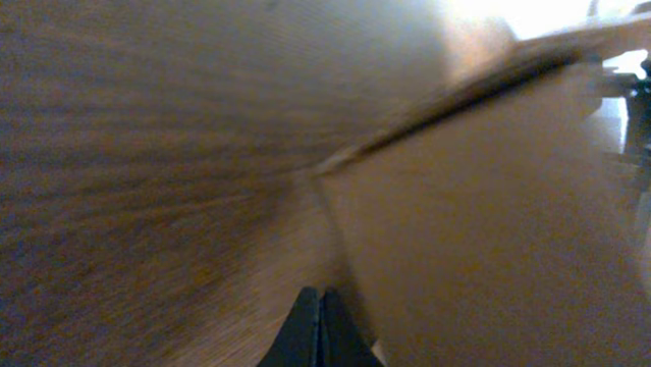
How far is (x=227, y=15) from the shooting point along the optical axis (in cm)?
11.3

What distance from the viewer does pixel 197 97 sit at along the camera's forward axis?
4.11 inches

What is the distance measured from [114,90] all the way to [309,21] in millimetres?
93

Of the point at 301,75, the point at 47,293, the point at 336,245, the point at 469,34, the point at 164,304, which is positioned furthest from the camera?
the point at 469,34

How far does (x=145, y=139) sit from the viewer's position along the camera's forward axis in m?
0.091

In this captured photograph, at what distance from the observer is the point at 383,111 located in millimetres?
212

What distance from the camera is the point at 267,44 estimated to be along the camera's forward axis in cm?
12.8

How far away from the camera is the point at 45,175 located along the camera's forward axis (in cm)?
7.4

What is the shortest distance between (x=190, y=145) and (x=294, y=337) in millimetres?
67

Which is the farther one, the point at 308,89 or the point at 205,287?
the point at 308,89

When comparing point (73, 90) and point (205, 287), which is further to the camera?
point (205, 287)

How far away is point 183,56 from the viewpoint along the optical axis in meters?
0.100

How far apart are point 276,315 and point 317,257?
0.110 feet

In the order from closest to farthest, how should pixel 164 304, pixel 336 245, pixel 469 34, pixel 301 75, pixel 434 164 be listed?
1. pixel 164 304
2. pixel 434 164
3. pixel 301 75
4. pixel 336 245
5. pixel 469 34

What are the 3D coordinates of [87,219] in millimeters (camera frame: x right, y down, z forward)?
(-58, 9, 80)

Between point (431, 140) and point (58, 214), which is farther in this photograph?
point (431, 140)

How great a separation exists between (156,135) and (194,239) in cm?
3.3

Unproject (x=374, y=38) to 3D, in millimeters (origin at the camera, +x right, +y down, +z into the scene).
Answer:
(30, -88, 201)

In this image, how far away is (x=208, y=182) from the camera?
0.108 m

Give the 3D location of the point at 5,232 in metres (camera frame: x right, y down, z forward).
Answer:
(-0.067, 0.010, 0.069)

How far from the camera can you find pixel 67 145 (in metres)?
0.077

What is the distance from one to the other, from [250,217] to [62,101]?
0.065m
